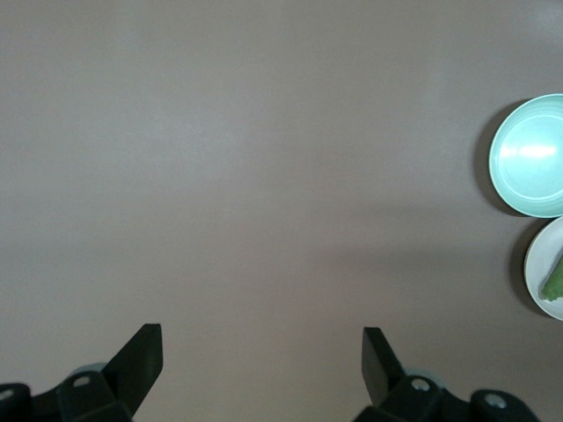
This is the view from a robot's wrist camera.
If I'm looking through this camera, how far away is the spot at (282, 352), in cm? The camera is 62.5 cm from the spot at (282, 352).
How far off is the spot at (248, 40) from whoever took this picture, in cm? Depth: 55.8 cm.
If I drew a straight line from the spot at (282, 352) to the spot at (439, 352), how long would it be, in cm? It's about 28.6 cm.
For this image, determine the depth of the spot at (189, 301). Answer in cm. About 61.6 cm.
Q: distance between the spot at (310, 154) and the spot at (248, 40), in cm? Around 21.2 cm, point to point.
The spot at (121, 340) and the spot at (396, 45): distance, in cm? approx 70.9 cm
I want to know how far the spot at (310, 154) is from the camera. Answer in cm. 57.9 cm from the camera.
